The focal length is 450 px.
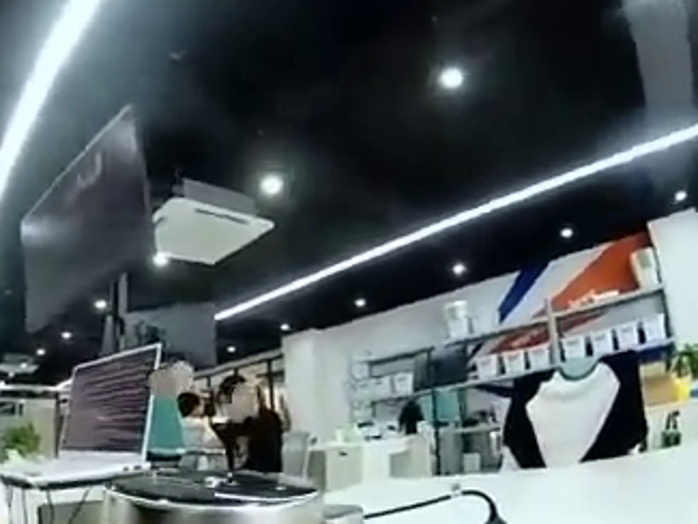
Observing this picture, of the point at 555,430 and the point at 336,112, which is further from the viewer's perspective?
the point at 336,112

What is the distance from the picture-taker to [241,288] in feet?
17.675

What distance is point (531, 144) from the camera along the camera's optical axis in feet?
11.940

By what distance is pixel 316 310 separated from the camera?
6.211 meters

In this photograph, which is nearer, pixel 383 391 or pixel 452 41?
pixel 452 41

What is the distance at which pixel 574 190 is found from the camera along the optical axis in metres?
4.354

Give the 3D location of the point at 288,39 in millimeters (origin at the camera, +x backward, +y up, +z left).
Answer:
(-2450, 1316, 257)

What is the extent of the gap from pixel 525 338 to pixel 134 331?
4.302 metres

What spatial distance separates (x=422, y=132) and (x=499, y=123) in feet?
2.108

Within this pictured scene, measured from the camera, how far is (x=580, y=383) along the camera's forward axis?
1.119 meters

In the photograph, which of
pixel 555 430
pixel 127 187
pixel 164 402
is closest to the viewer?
pixel 127 187

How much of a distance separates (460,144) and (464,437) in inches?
125.14

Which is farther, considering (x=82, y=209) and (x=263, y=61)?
(x=263, y=61)

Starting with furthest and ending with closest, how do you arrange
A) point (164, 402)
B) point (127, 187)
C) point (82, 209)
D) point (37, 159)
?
point (37, 159)
point (164, 402)
point (82, 209)
point (127, 187)

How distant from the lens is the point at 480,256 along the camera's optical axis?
5572 millimetres

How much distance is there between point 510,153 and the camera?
3748 millimetres

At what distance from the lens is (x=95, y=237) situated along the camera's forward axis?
0.828 metres

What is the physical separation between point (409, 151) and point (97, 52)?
2387mm

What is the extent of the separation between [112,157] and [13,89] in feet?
6.866

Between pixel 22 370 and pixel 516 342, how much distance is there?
20.508 feet

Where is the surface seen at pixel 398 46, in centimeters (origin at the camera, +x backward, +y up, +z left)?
(-259.9, 132.9, -38.6)

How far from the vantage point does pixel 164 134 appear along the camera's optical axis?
2.939 m

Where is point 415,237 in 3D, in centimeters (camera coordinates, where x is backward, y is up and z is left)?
(-415.1, 23.6, -61.5)
